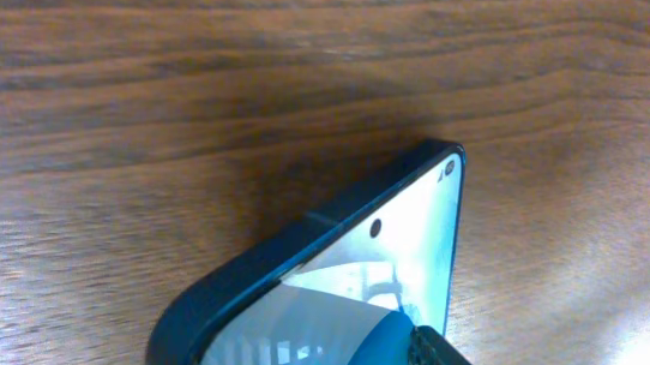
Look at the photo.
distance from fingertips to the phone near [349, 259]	0.030 m
